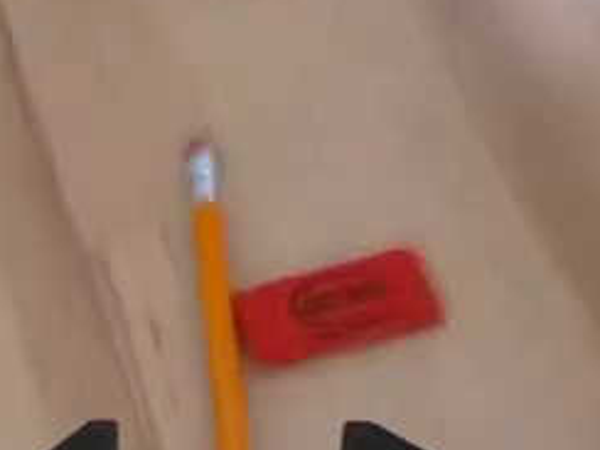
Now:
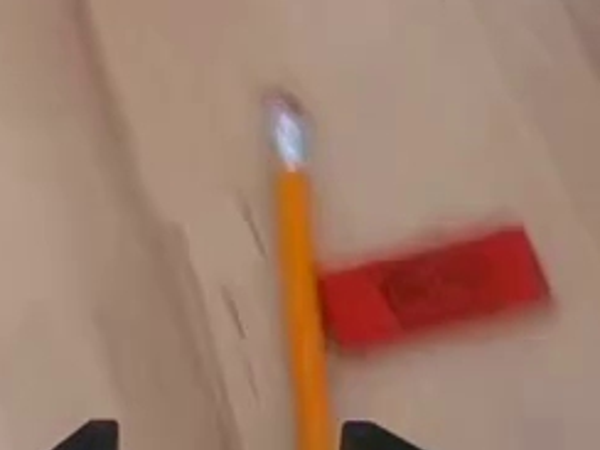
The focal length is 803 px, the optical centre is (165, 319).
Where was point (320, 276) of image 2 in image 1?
[234, 294]
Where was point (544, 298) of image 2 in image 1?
[440, 314]
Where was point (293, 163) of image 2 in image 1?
[209, 194]
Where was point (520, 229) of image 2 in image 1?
[417, 250]
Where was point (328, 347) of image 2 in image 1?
[243, 361]
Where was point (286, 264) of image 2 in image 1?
[202, 284]
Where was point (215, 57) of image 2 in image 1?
[138, 102]
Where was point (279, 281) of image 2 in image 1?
[197, 302]
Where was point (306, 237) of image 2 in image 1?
[220, 258]
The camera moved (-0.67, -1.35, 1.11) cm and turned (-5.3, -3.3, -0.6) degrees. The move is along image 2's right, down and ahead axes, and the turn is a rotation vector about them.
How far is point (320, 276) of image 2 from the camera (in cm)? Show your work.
Same point in image 1: (234, 294)
Lens distortion: small
Corrected for the turn = (234, 294) rotated by (5.3, 3.3, 0.6) degrees = (282, 220)
Disparity in y = 220 - 276 = -56 px
Pixels from centre = 220 - 319 = -99 px
Depth = (focal length * move down - pixels from centre * move ahead) / disparity = (803 * (-1.35) - (-99) * 1.11) / (-56) = (-1084.05 - (-109.89)) / (-56) = -974.16 / (-56) = 17.4 cm
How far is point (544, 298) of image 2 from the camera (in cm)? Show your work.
Same point in image 1: (440, 314)
Lens distortion: small
Corrected for the turn = (440, 314) rotated by (5.3, 3.3, 0.6) degrees = (495, 242)
Disparity in y = 242 - 298 = -56 px
Pixels from centre = 242 - 319 = -77 px
Depth = (focal length * move down - pixels from centre * move ahead) / disparity = (803 * (-1.35) - (-77) * 1.11) / (-56) = (-1084.05 - (-85.47)) / (-56) = -998.58 / (-56) = 17.8 cm
